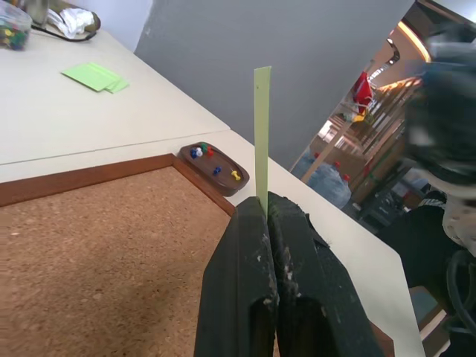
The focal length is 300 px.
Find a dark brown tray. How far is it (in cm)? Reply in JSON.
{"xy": [204, 175], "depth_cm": 36.0}
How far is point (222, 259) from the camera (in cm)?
6.7
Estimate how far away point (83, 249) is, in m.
0.178
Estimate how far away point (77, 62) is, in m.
0.461
